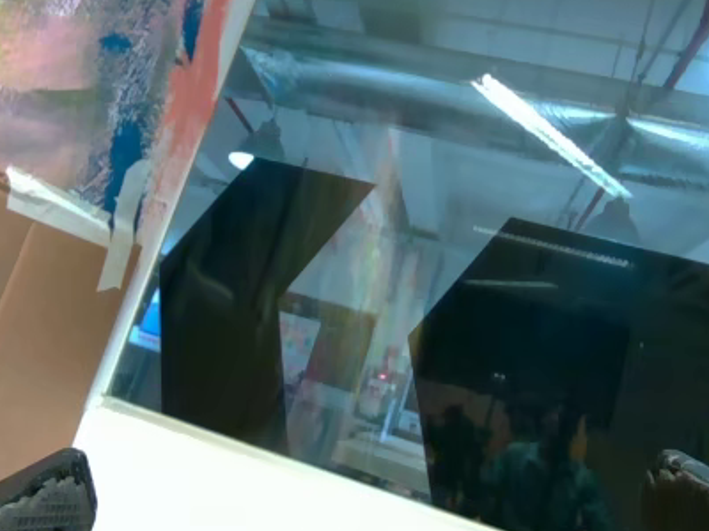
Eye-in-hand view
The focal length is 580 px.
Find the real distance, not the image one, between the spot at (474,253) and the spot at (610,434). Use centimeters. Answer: Around 30.8 cm.
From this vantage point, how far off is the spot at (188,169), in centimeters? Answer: Roughly 94.2 cm from the viewpoint.
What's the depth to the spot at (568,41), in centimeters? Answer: I'd estimate 91.7 cm.
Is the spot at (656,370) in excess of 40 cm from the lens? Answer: Yep
